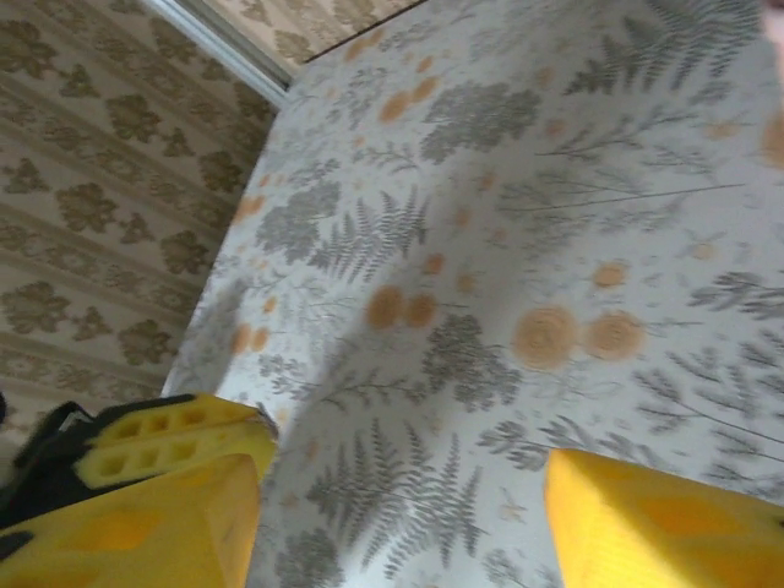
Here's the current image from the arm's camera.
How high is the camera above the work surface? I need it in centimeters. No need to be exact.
It's 27 centimeters up.
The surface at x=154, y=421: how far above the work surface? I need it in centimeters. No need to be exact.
It's 19 centimeters up.
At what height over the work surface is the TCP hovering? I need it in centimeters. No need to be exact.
I'd estimate 19 centimeters.
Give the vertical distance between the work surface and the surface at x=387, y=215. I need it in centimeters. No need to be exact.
Its height is 0 centimeters.
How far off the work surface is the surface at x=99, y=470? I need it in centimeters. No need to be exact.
It's 20 centimeters up.
